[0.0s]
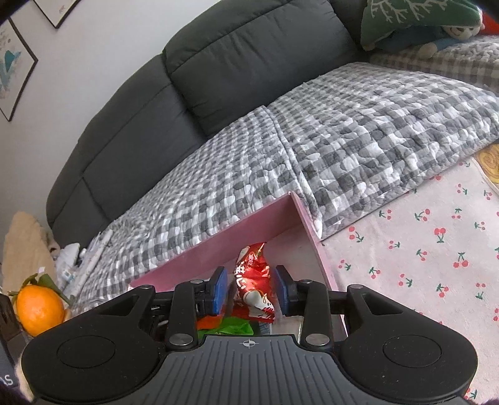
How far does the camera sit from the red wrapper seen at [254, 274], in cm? 19.3cm
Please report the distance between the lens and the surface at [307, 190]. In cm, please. 24.0cm
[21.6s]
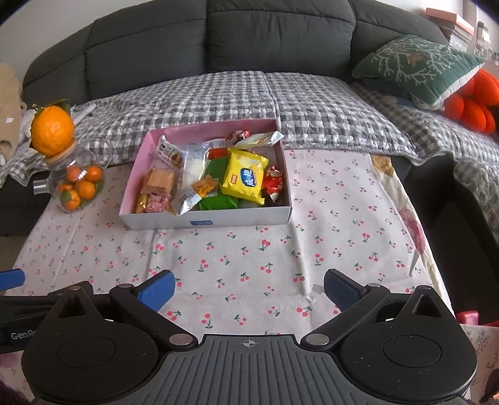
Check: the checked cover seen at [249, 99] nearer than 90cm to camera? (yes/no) yes
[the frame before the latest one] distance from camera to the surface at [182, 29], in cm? 62.2cm
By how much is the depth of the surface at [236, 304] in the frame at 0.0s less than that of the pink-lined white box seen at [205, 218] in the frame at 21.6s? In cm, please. 12.7cm
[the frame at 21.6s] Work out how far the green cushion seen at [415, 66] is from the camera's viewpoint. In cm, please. 45.2cm
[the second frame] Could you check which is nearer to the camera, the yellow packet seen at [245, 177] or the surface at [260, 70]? the yellow packet seen at [245, 177]
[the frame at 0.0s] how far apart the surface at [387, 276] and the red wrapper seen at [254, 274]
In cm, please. 11.9cm
